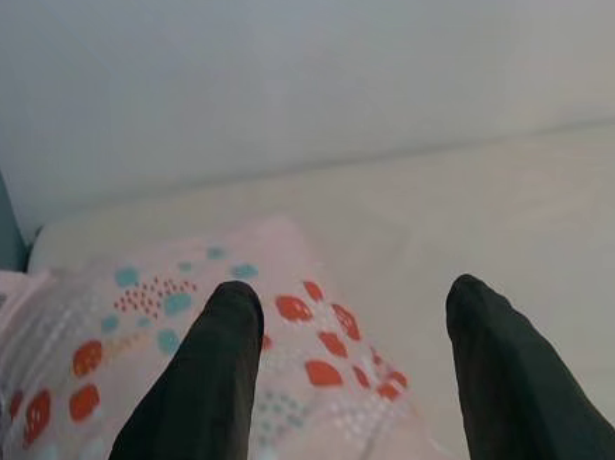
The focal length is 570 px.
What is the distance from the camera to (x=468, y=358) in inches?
3.63

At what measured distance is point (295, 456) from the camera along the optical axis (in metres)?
0.402

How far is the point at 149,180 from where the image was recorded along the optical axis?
927mm

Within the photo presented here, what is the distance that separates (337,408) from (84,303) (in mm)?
260

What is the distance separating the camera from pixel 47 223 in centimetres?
89.7

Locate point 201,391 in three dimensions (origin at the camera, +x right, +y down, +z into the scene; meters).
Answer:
(-0.013, 0.020, 0.070)

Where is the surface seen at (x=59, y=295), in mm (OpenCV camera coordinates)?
(-246, 65, 566)

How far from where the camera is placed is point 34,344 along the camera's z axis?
0.523 m

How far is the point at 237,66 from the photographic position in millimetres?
889

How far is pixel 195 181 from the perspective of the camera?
3.149 ft

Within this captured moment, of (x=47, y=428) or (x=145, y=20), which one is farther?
(x=145, y=20)

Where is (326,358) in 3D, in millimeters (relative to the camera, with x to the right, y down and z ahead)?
(15, 106, 470)

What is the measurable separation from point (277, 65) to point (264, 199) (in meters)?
0.214

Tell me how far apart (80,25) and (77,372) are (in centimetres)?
52.3

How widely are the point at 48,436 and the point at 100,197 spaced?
0.532m

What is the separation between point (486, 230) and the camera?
864mm

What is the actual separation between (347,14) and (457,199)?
13.51 inches

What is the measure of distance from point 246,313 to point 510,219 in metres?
0.860

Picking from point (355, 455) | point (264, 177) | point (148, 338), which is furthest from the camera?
point (264, 177)

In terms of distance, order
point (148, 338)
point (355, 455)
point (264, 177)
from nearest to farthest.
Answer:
1. point (355, 455)
2. point (148, 338)
3. point (264, 177)

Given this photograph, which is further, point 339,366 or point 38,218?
point 38,218

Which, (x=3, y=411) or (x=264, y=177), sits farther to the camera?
(x=264, y=177)

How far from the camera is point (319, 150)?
1.018 meters
